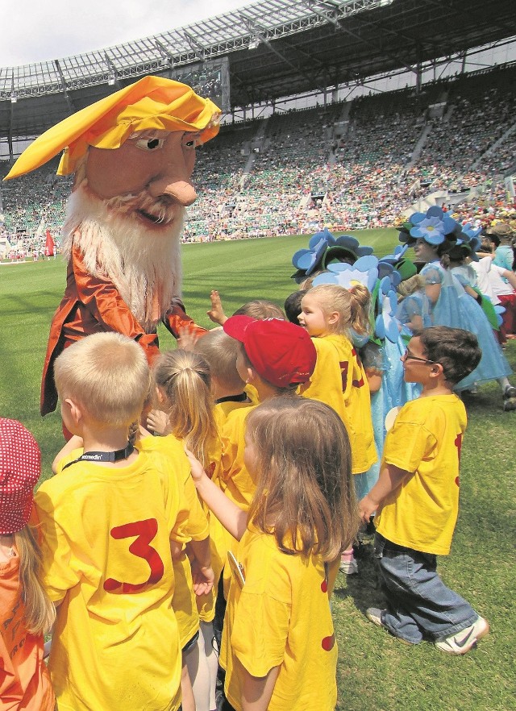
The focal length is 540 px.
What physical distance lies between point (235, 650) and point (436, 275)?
3527mm

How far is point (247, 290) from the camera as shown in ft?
36.0

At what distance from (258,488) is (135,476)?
1.03 ft

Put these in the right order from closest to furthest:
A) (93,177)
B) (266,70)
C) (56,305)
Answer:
(93,177) → (56,305) → (266,70)

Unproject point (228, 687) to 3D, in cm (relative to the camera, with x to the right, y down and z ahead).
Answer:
(-8, 91, 148)

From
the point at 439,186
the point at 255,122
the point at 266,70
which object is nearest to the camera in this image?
the point at 439,186

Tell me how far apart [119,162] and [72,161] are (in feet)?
0.82

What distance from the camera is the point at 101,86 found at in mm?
35781

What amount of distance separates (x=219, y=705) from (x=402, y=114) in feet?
131

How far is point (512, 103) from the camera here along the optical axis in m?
31.6

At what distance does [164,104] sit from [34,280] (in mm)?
13530

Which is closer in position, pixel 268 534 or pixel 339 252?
pixel 268 534

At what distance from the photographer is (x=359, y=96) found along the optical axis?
3897 centimetres

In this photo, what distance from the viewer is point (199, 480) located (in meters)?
1.63

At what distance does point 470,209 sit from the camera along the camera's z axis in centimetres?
2450

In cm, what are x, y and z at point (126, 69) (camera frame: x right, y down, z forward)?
(-848, -1851, 3494)

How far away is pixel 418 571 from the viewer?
2.20 meters

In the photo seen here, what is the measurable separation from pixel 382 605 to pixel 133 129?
2.40 m

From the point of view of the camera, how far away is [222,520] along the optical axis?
5.33ft

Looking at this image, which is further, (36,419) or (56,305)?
(56,305)

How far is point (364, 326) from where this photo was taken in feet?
9.18

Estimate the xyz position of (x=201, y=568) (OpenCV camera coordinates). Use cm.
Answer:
(-19, 70, 178)

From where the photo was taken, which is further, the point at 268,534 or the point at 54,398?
the point at 54,398
